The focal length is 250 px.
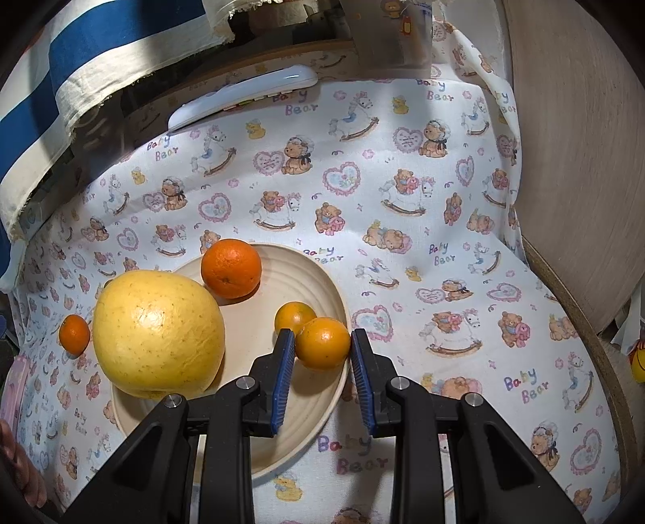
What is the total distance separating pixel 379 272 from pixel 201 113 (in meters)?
0.212

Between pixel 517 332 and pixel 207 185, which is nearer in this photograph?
pixel 517 332

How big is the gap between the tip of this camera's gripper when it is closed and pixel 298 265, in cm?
8.1

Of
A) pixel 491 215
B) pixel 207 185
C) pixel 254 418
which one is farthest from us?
pixel 491 215

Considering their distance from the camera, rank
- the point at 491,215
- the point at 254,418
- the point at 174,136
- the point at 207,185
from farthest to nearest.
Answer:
the point at 491,215 → the point at 207,185 → the point at 174,136 → the point at 254,418

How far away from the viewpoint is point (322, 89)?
0.547 ft

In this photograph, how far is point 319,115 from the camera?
0.182 metres

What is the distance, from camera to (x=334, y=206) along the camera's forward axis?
0.239 m

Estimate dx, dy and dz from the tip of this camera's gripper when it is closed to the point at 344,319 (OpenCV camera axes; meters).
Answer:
(0.012, -0.008, 0.017)

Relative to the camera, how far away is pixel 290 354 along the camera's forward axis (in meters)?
0.101

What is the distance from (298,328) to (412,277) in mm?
137

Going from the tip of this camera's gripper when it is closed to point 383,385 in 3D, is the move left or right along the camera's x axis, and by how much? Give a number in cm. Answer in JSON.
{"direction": "right", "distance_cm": 2.0}

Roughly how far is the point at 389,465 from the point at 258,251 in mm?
188

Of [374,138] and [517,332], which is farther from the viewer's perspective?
[374,138]

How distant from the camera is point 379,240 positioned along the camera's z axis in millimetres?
242

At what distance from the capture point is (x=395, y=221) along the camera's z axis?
0.228 metres

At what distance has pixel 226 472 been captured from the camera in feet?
0.134

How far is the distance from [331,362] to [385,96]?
213 millimetres

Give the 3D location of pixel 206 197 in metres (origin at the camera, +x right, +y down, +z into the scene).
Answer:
(-0.117, -0.074, 0.221)

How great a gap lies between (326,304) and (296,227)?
0.108 m

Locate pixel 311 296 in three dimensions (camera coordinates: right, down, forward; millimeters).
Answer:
(-8, 19, 183)

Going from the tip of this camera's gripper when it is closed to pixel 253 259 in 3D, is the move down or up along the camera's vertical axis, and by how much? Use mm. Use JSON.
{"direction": "up", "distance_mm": 46}

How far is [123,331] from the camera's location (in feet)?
0.289

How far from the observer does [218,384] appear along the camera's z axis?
0.473ft

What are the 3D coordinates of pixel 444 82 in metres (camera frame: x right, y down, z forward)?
(0.115, -0.180, 0.163)

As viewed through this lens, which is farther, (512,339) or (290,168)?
(290,168)
